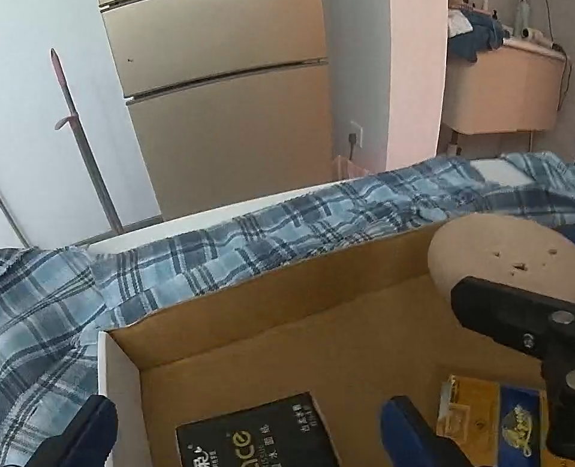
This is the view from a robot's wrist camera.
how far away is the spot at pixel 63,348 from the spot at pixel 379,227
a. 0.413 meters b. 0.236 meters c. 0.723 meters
b. 0.236 meters

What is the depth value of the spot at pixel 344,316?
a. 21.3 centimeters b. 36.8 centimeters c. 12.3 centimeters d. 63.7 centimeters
a. 21.3 centimeters

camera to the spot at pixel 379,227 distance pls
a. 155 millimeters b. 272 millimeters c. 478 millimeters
b. 272 millimeters

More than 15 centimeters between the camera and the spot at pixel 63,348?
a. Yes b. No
a. Yes

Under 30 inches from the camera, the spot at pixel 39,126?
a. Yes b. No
b. No

